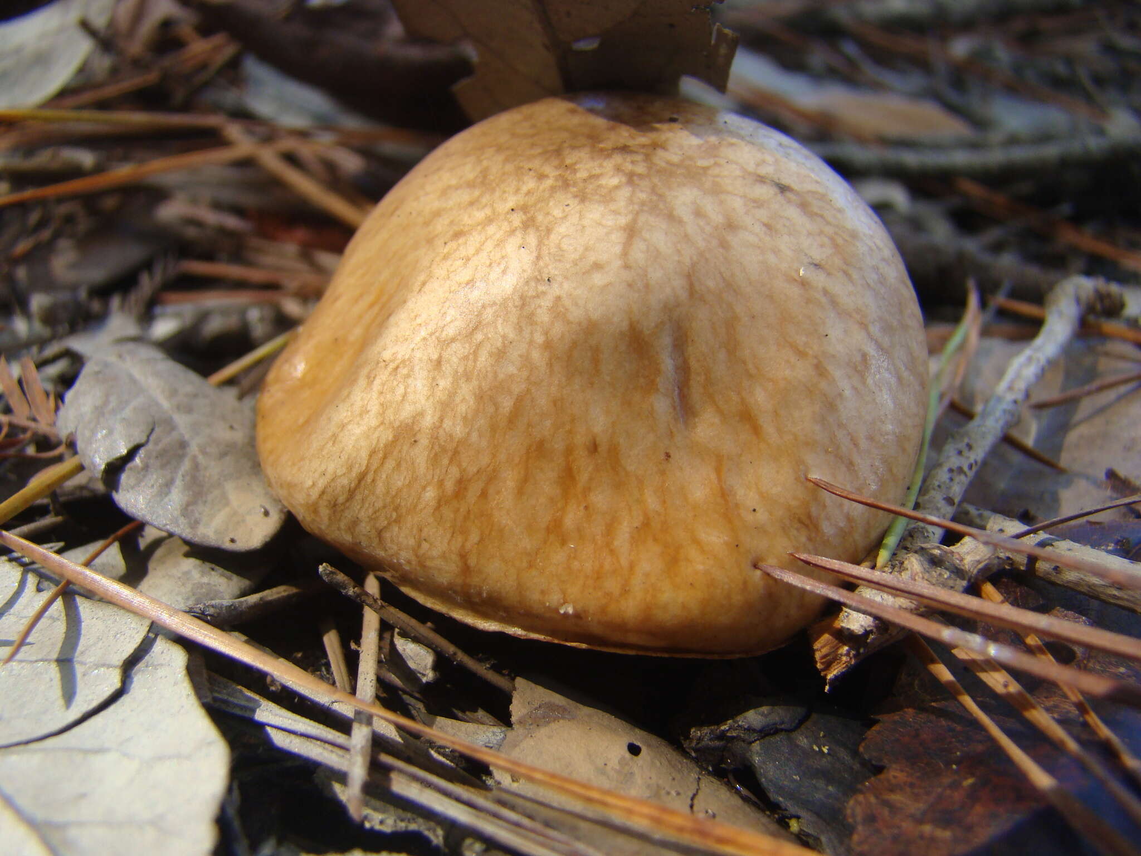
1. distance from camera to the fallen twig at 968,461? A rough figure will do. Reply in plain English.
In this image, the depth of the fallen twig at 968,461 is roughly 10 cm.
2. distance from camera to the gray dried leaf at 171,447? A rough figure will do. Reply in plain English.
In this image, the depth of the gray dried leaf at 171,447 is roughly 10 cm.
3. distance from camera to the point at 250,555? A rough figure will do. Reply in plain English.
In this image, the depth of the point at 250,555 is roughly 10 cm.
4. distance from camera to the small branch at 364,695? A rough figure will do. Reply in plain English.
In this image, the depth of the small branch at 364,695 is roughly 8 cm.
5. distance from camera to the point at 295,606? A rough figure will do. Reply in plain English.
In this image, the depth of the point at 295,606 is roughly 10 cm.
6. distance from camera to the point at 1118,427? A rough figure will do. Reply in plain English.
In this image, the depth of the point at 1118,427 is roughly 11 cm.
